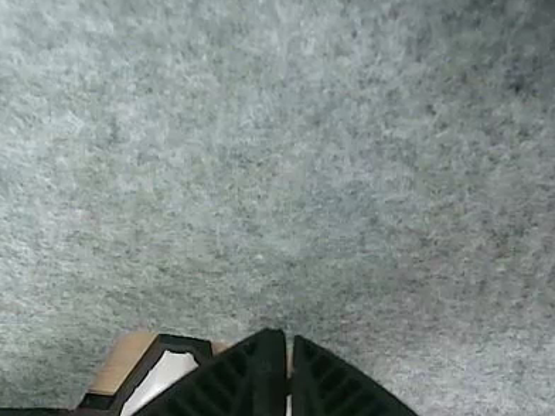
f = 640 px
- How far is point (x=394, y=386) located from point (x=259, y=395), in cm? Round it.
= 12
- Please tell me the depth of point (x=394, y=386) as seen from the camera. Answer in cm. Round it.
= 22
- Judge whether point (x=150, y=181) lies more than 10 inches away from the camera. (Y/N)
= N.
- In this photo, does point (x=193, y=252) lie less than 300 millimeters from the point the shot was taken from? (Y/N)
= Y.
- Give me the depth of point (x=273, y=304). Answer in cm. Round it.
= 20
